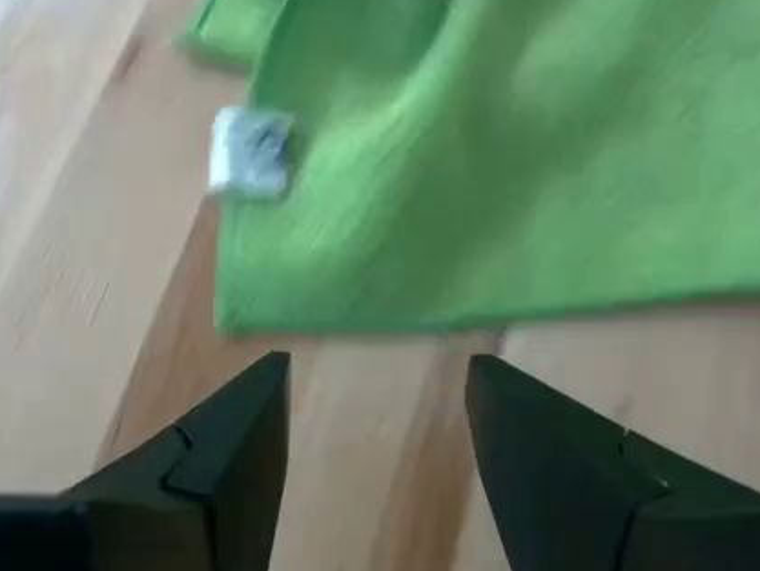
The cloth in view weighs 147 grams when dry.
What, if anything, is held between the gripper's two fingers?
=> The gripper isn't holding anything.
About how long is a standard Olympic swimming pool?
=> A standard Olympic swimming pool is 50 meters long.
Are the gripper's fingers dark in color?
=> Yes, the gripper's fingers are dark.
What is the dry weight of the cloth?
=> The cloth weighs 147 grams when dry.
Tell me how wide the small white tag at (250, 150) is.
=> 2.2 centimeters
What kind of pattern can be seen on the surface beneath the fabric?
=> Wood grain
